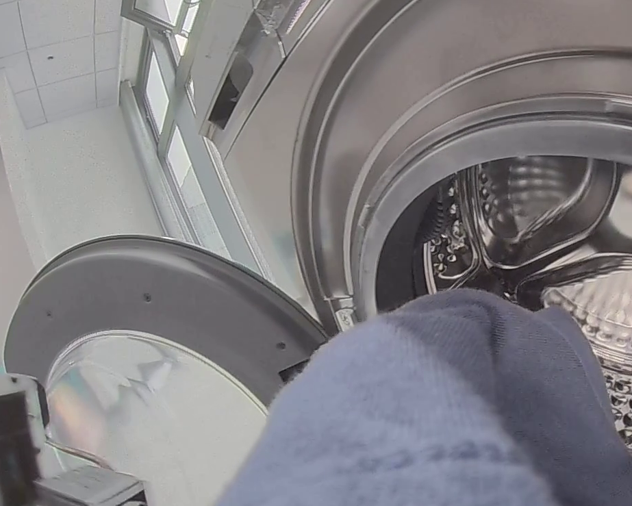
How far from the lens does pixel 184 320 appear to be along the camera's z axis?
0.32 meters

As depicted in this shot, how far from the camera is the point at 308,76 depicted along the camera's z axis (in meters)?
0.20

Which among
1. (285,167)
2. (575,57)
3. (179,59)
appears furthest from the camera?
(179,59)

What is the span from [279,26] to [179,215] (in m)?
3.79

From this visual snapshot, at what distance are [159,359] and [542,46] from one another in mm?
364

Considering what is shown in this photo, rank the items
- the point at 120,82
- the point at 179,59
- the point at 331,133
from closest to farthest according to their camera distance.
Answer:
the point at 331,133 < the point at 179,59 < the point at 120,82

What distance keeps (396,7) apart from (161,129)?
3.61 meters

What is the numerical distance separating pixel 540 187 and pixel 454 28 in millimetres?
350

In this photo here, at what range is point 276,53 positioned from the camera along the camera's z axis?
8.59 inches

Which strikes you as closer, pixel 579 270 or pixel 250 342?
pixel 250 342

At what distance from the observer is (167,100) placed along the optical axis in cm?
302.4

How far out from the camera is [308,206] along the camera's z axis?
11.02 inches

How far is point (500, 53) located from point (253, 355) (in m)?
0.29

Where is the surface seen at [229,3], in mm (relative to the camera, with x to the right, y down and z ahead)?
(-80, -191, 247)

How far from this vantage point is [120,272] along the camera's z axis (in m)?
0.32

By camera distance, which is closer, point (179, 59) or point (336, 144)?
point (336, 144)

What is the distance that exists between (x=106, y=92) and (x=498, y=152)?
14.545 feet

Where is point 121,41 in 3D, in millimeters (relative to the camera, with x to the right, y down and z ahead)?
(-1934, -1862, 2932)

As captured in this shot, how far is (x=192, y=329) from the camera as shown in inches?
12.53

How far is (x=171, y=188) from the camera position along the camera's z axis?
146.86 inches

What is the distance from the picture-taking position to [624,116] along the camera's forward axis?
0.08 m

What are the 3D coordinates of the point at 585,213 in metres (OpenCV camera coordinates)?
(0.313, -0.042, 0.334)

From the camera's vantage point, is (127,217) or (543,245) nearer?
(543,245)
